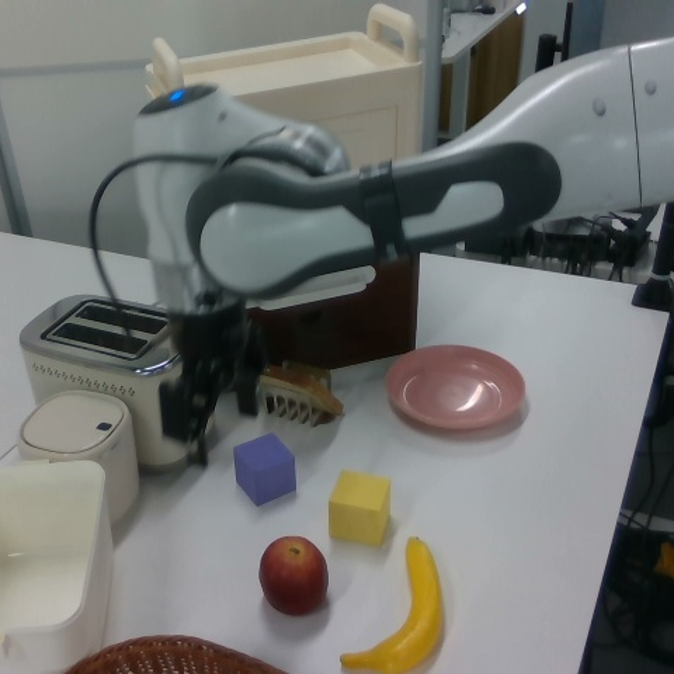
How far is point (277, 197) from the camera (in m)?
0.593
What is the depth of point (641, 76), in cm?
55.1
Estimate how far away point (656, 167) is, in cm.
55.5
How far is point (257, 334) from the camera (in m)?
0.862
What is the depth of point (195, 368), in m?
0.792
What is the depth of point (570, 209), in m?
0.587
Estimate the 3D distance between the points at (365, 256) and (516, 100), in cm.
14.6
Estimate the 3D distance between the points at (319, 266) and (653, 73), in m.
0.246
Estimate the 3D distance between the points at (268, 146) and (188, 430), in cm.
27.9
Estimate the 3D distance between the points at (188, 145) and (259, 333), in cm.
24.4
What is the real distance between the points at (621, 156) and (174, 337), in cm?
40.1
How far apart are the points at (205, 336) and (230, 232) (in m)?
0.187
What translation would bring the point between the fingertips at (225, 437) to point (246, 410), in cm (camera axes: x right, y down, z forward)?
2.2, -2.5, 2.7
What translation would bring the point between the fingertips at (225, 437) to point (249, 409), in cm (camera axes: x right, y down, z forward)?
2.5, -2.7, 2.3
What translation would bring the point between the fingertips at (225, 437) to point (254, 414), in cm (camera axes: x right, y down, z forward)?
3.1, -2.1, 2.2
